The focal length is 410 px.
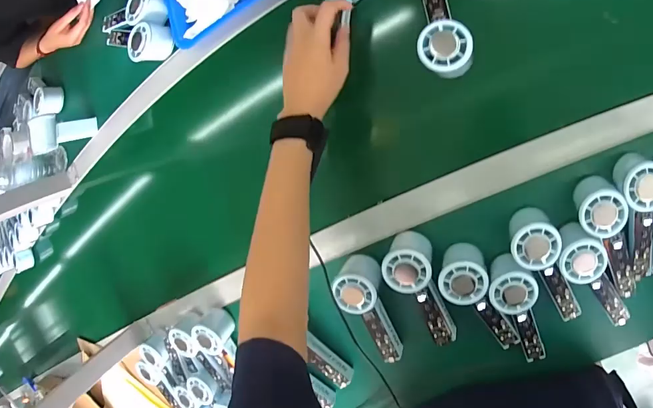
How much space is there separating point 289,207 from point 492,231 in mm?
251

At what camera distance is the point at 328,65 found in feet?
1.384

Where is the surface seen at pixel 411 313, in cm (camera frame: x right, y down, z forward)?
(10.8, 14.4, 51.5)

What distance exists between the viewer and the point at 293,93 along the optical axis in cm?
43.0

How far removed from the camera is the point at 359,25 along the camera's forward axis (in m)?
0.535

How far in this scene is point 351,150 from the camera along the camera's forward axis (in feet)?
1.857

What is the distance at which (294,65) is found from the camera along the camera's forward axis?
429mm

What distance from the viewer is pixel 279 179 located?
0.405m

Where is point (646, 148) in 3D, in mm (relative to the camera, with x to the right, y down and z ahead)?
(366, -74, 366)

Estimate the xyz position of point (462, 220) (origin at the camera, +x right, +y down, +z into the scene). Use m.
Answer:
(0.168, 0.020, 0.483)

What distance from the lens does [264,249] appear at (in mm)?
381

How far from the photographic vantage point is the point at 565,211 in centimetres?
42.3

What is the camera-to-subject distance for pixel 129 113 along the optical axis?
0.628 meters
